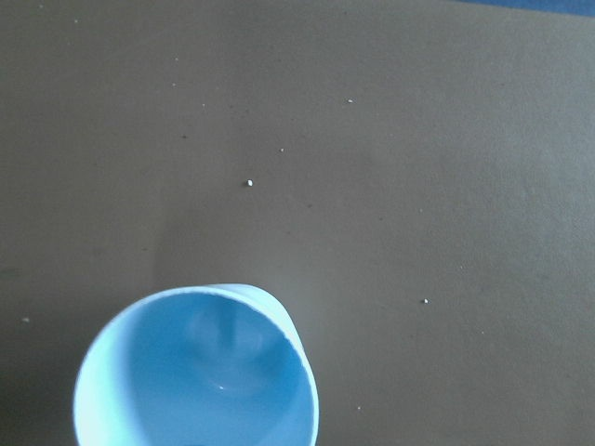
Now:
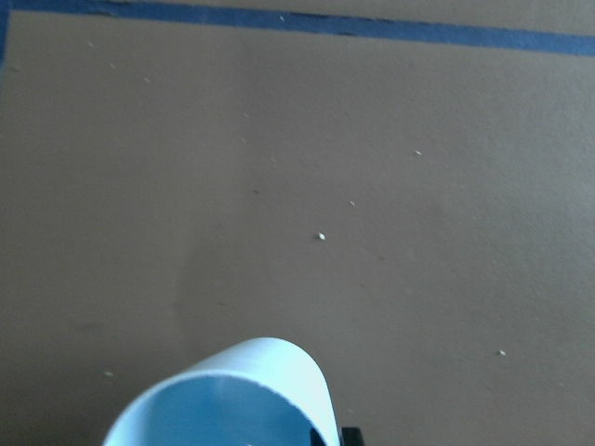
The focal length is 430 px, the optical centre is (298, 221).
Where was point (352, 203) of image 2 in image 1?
[283, 149]
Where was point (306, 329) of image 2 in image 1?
[234, 275]
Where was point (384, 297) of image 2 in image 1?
[312, 244]
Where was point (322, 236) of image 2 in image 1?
[250, 183]
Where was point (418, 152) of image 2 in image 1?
[350, 100]
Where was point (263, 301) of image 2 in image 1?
[191, 246]
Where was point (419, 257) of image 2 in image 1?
[348, 205]
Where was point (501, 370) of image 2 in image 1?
[425, 318]
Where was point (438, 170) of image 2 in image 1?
[369, 118]
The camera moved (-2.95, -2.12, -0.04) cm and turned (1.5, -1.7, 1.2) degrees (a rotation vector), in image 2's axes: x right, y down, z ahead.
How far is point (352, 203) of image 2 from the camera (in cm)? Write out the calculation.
Same point in image 1: (283, 149)
Lens distortion: small
Corrected for the turn = (283, 149) rotated by (-1.5, 1.7, -1.2) degrees = (294, 161)
Parallax in x = 294 - 352 = -58 px
Pixels from centre = 294 - 298 = -4 px
Depth = (focal length · move right - pixels from centre · move ahead) / parallax = (430 · (-2.95) - (-4) · (-0.04)) / (-58) = (-1268.5 - 0.16) / (-58) = -1268.66 / (-58) = 21.9 cm
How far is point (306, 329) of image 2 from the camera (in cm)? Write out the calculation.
Same point in image 1: (234, 275)
Lens distortion: small
Corrected for the turn = (234, 275) rotated by (-1.5, 1.7, -1.2) degrees = (248, 287)
Parallax in x = 248 - 306 = -58 px
Pixels from centre = 248 - 298 = -50 px
Depth = (focal length · move right - pixels from centre · move ahead) / parallax = (430 · (-2.95) - (-50) · (-0.04)) / (-58) = (-1268.5 - 2) / (-58) = -1270.5 / (-58) = 21.9 cm
